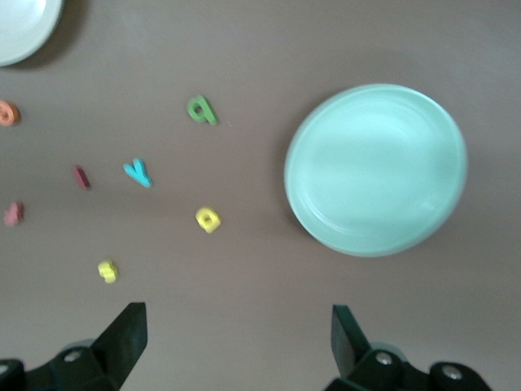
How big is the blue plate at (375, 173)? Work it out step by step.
Physical size ≈ 20.0 cm
Edge pixels: (285, 170), (466, 170)
Size in the image = 466 - 285 = 181 px
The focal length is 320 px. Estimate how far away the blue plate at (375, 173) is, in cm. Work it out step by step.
Depth = focal length · physical size / size in the image = 320 · 20.0 / 181 = 35.4 cm
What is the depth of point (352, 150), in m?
0.366
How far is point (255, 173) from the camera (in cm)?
38.7
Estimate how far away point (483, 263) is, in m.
0.412
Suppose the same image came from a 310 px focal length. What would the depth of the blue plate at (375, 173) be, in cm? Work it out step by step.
Depth = focal length · physical size / size in the image = 310 · 20.0 / 181 = 34.3 cm
